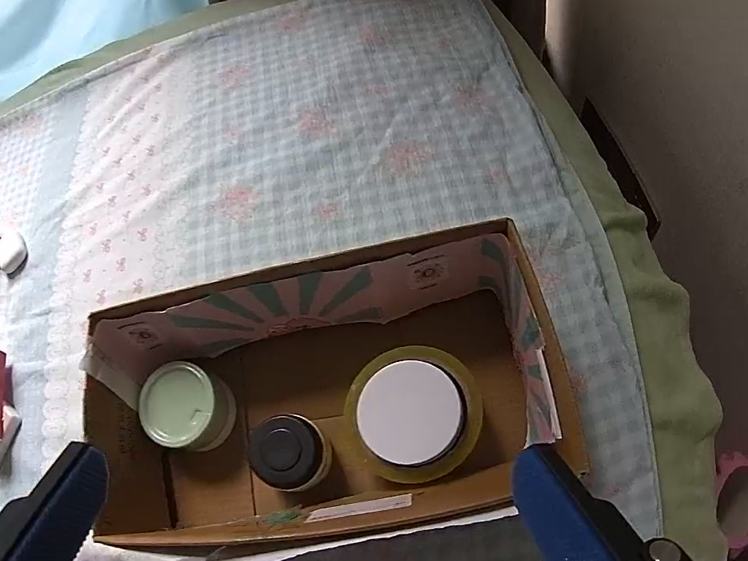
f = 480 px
(1) Which way should the wrist shift in the image, left or right, to go from hovering above the yellowish tape roll to hovering above the green-lidded jar seen at (182, 396)?
Solution: left
(2) Shove the yellowish tape roll away from the black-lidded jar seen at (283, 450): does it go right or left in this picture?
Solution: right
